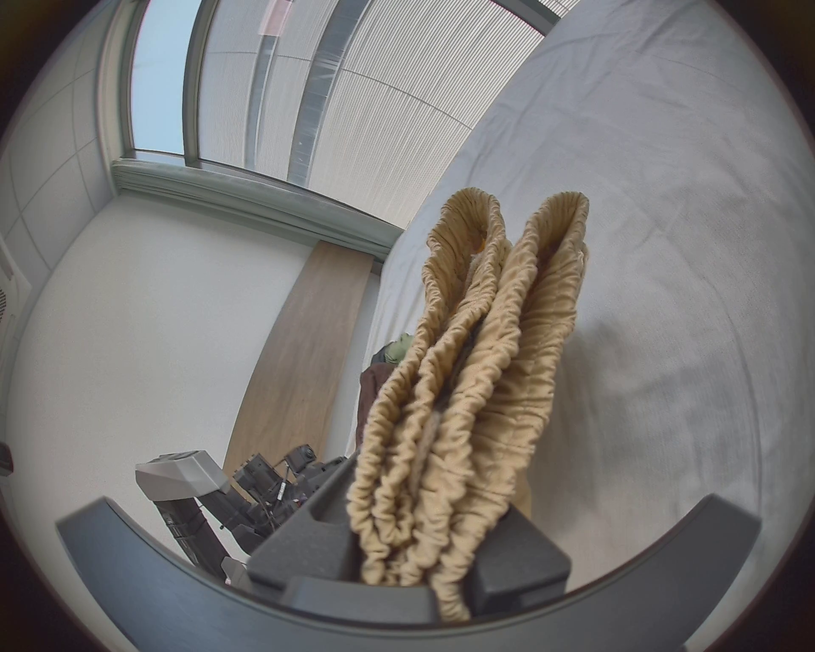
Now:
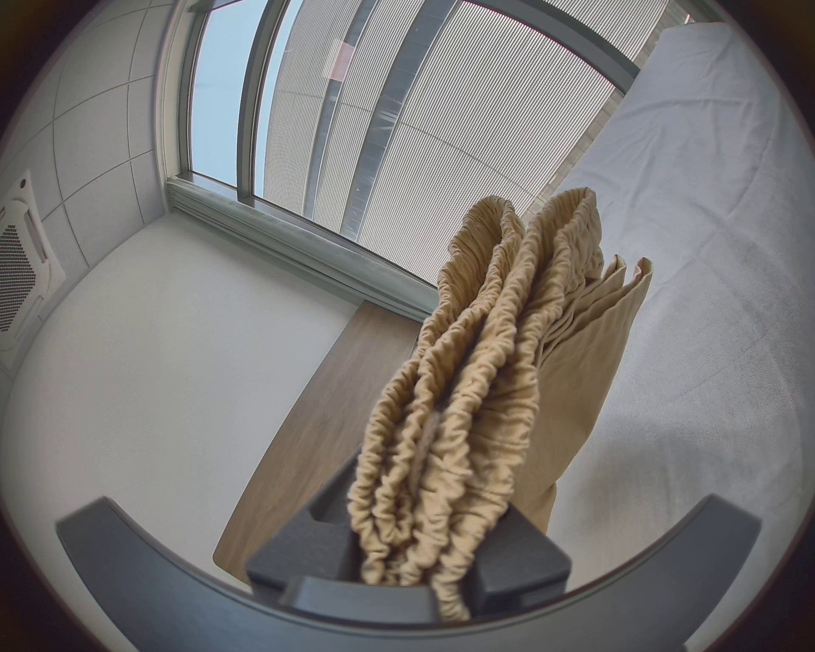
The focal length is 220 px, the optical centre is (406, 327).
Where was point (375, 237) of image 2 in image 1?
[324, 180]
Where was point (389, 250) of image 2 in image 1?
[336, 190]
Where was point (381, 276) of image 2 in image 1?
[331, 214]
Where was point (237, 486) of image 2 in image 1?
[228, 419]
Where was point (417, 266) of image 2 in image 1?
[366, 203]
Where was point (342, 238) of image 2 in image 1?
[290, 185]
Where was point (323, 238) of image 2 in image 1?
[272, 186]
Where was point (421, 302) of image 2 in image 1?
[372, 235]
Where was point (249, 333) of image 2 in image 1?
[216, 285]
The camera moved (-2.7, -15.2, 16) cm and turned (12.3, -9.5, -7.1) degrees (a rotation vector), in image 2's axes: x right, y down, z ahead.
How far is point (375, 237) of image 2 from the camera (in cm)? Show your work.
In image 1: (324, 180)
Lens distortion: too large to triangulate
Depth ≈ 115.2 cm
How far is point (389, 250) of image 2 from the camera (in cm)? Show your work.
In image 1: (336, 190)
Lens distortion: too large to triangulate
Depth ≈ 117.9 cm
